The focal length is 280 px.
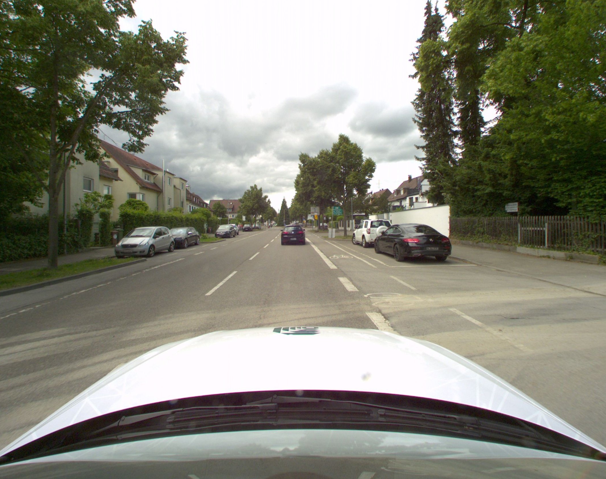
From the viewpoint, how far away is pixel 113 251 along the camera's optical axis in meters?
16.1

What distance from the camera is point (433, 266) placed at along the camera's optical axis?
9326 millimetres

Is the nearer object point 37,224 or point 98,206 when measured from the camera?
point 37,224

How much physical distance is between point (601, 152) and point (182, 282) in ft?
38.6

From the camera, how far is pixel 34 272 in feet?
28.5

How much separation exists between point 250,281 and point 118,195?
30.4 meters

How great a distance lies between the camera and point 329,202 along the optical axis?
45068 millimetres

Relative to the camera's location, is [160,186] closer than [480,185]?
No

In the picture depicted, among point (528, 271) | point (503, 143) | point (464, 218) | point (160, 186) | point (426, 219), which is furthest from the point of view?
point (160, 186)

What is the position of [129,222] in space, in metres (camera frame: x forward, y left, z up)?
(19.64, 12.65, 1.21)

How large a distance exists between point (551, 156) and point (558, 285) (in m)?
4.39

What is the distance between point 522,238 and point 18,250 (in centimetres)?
2086

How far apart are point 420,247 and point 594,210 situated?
4.84 m

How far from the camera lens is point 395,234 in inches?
435

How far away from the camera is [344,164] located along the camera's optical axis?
24.5 metres

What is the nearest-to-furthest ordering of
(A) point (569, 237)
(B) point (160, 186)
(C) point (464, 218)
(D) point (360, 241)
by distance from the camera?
(A) point (569, 237) → (C) point (464, 218) → (D) point (360, 241) → (B) point (160, 186)

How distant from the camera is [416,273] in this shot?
820cm

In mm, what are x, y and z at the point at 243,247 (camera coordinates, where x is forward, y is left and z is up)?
(18108, 3926, -517)

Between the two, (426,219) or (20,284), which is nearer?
(20,284)

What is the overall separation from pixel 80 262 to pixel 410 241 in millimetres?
13024

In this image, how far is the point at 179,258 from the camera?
13142 millimetres

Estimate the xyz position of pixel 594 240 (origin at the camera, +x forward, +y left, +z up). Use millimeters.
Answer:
(8610, -8610, -4)

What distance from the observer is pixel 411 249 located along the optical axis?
32.5 ft
